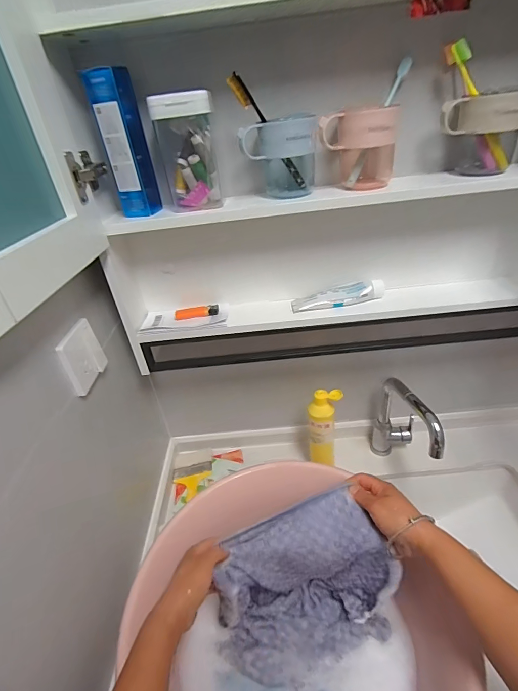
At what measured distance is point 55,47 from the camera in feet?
1.50

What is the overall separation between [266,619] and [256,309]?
50.4 centimetres

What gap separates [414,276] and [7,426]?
0.73m

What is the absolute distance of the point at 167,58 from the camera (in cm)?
52.4

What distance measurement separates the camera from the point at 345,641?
52.5 cm

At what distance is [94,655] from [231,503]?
27.8 cm

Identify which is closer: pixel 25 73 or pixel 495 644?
pixel 495 644

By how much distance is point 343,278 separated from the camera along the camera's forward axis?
31.10 inches

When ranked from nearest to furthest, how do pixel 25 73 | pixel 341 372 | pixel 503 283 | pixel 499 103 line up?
pixel 25 73 < pixel 499 103 < pixel 503 283 < pixel 341 372

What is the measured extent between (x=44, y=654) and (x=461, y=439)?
0.86 meters

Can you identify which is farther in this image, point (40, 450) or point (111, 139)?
point (111, 139)

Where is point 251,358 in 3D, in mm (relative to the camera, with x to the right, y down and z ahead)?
(-18, 30, 827)

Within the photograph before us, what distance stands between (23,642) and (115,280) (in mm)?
470

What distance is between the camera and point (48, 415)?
18.18 inches

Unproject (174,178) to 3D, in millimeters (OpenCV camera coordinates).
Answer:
(-126, -250, 538)

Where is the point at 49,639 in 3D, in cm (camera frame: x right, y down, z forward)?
(-25.1, 35.3, 43.1)

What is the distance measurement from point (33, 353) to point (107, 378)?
175 millimetres

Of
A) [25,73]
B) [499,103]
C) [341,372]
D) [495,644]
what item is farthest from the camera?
[341,372]

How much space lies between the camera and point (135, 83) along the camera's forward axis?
0.53 meters

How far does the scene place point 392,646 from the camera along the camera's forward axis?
515 millimetres

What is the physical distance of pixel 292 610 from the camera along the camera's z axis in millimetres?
570

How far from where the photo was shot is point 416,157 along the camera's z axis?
589mm

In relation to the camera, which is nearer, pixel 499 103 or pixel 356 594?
pixel 499 103
